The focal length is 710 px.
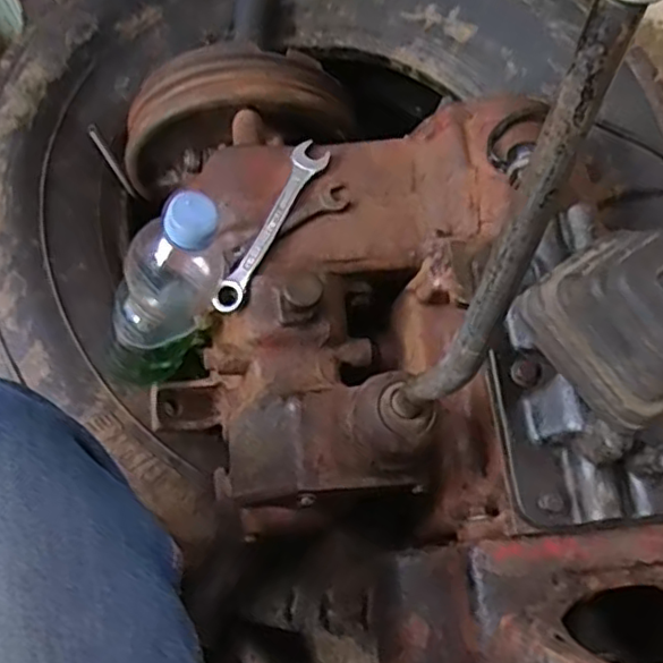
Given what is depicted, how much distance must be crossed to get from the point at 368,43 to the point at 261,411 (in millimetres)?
409

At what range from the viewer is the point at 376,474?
463mm

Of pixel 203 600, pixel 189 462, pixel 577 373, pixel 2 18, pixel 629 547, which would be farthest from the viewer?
pixel 2 18

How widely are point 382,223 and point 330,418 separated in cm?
17.2

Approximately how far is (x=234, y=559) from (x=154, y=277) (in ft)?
0.778

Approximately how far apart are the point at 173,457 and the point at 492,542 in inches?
11.29

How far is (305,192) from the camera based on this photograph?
1.812 ft

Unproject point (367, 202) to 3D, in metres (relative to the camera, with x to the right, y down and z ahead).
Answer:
(0.028, -0.102, 0.561)

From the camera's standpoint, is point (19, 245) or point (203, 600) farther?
point (19, 245)

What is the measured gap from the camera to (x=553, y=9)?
658 millimetres

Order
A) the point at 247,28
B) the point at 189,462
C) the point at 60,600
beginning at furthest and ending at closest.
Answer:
the point at 247,28, the point at 189,462, the point at 60,600

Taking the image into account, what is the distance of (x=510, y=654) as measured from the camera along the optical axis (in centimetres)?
41.4

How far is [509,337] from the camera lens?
47.9 cm

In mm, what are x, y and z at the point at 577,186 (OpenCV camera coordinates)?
(186, -109, 540)

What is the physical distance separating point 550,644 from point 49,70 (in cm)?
61.8

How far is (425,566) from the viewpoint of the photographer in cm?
46.3

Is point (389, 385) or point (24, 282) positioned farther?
point (24, 282)

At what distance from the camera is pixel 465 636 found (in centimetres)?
43.8

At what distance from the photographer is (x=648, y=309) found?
15.24 inches

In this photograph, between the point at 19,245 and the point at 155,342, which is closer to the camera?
the point at 155,342

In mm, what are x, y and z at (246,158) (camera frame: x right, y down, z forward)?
(-67, -136, 559)

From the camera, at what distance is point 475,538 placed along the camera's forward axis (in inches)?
18.03

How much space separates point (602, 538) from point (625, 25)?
359 millimetres
